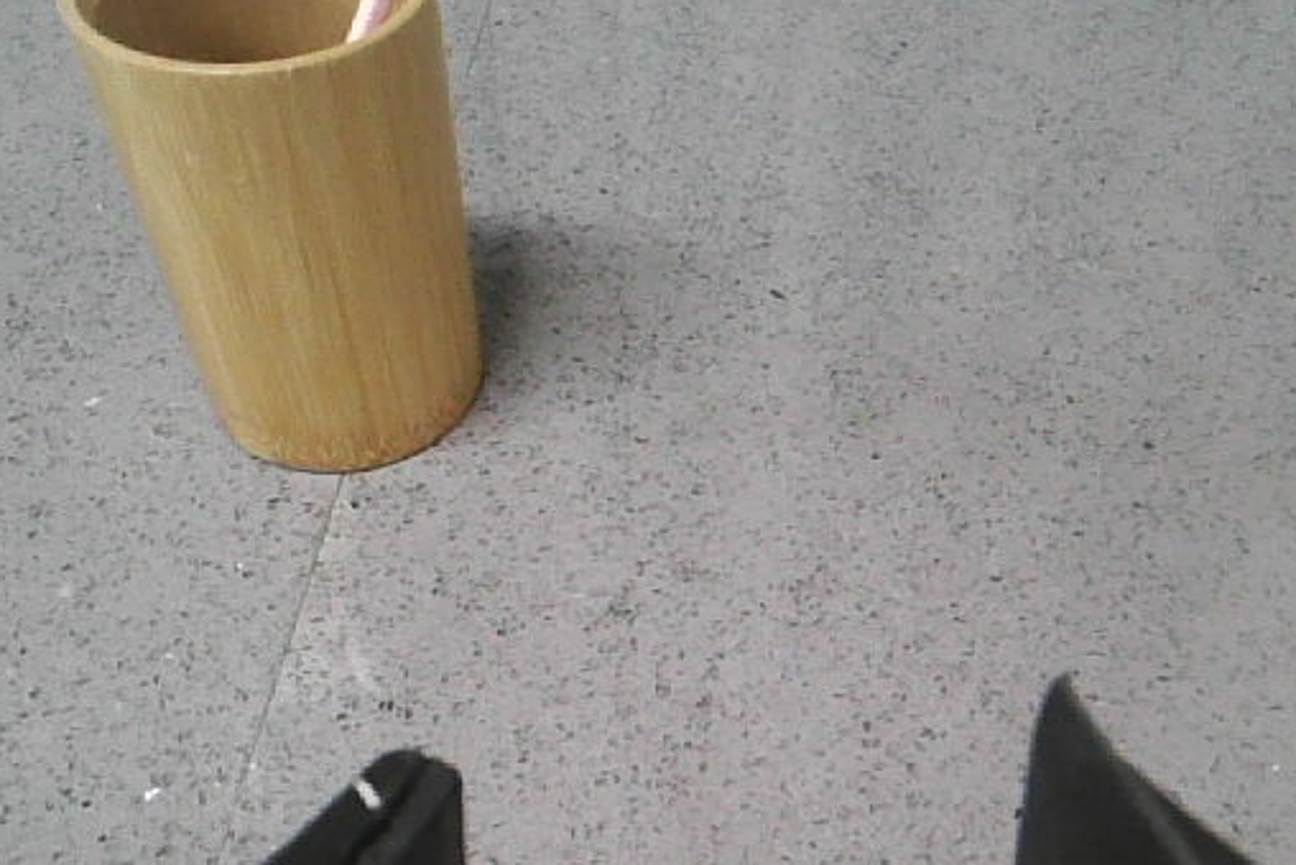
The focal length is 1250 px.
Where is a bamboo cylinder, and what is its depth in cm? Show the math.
Pixel: (287, 149)
Endpoints: (138, 202), (454, 163)
Size in pixels = √((454 − 138)² + (202 − 163)²) = 318 px
True size ≈ 7.4 cm
Depth = focal length × true size / size in pixels = 1250 × 7.4 / 318 = 29.1 cm
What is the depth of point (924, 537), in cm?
35.6
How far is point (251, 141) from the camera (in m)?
0.274
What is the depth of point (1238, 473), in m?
0.375
